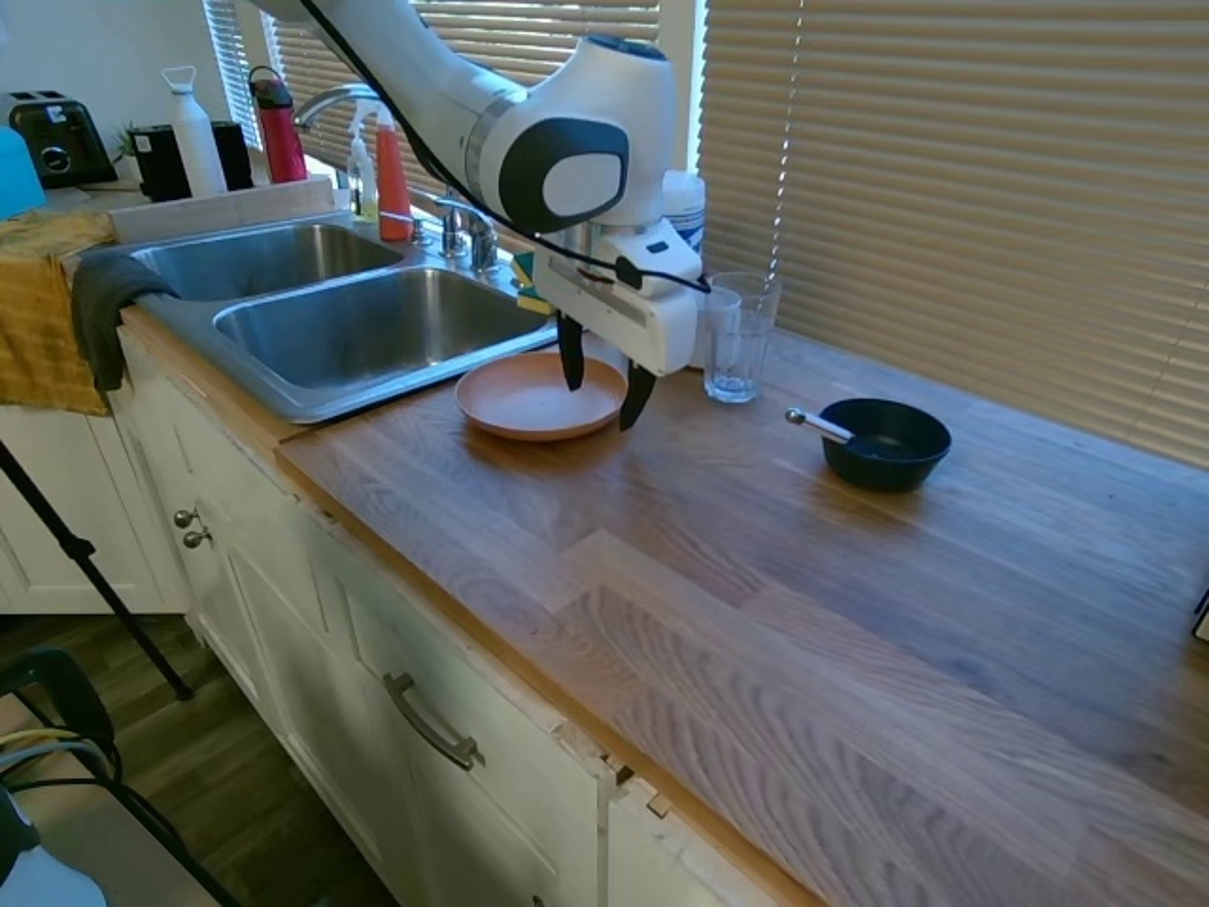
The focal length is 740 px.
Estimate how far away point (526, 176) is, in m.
0.517
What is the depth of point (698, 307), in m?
0.639
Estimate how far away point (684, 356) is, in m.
0.653
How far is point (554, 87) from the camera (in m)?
0.529
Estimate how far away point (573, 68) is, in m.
0.536
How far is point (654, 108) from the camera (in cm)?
55.8
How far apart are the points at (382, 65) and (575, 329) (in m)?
0.300
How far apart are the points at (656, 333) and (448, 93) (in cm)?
24.6
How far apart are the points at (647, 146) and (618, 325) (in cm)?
16.1
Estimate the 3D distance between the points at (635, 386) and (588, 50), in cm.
28.6
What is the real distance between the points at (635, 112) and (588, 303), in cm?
18.9
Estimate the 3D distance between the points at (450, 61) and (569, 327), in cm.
26.7
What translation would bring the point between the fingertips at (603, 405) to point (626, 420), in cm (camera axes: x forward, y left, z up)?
-4.3, -2.3, -1.8
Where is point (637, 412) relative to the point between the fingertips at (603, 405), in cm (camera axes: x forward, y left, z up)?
-4.2, -3.4, -1.0
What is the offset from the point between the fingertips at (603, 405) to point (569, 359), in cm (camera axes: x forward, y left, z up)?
-0.5, 3.6, 4.7
